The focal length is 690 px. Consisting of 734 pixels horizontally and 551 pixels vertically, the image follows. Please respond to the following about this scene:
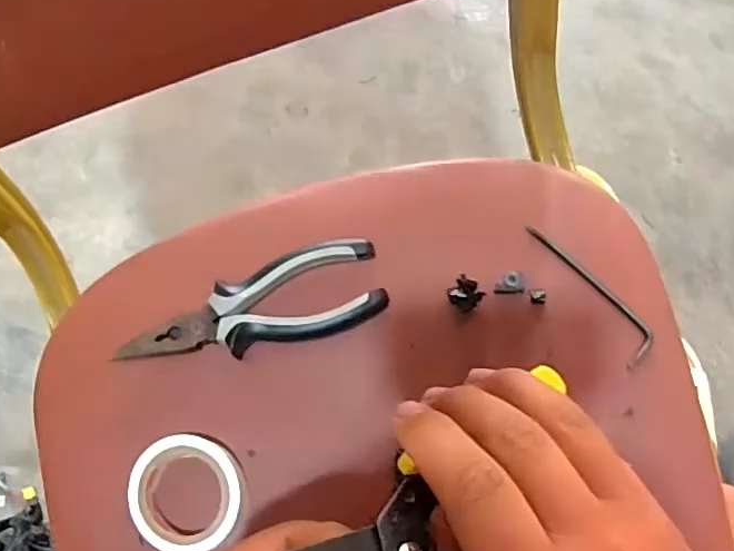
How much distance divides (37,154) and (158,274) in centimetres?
74.5

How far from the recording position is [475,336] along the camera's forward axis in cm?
36.6

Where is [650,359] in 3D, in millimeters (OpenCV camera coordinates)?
(156, 43, 351)

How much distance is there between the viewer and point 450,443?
0.696 ft

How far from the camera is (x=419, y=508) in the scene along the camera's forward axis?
0.216 meters

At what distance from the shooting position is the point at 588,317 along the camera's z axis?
1.185 ft

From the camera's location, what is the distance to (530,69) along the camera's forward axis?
43.0cm

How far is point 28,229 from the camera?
43.3cm

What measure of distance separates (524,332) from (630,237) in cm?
8.6

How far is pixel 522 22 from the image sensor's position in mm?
407

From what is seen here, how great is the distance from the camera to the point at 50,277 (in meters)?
0.457

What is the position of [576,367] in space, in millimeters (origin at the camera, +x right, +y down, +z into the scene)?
(113, 48, 355)

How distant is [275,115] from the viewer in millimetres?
923

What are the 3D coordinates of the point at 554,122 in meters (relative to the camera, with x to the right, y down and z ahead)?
(0.126, -0.107, 0.449)
